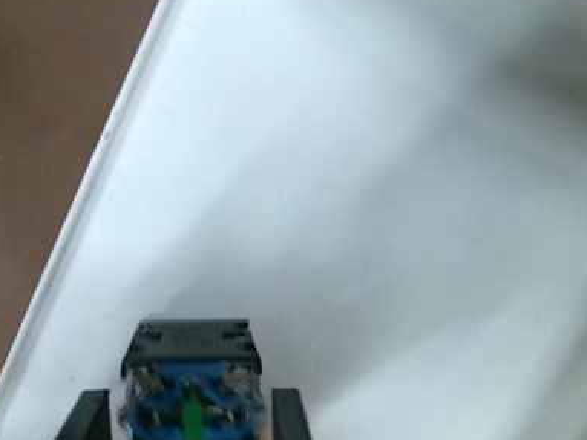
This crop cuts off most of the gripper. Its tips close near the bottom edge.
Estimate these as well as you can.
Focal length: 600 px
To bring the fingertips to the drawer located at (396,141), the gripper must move 64 millimetres right, 76 millimetres up and 32 millimetres forward.
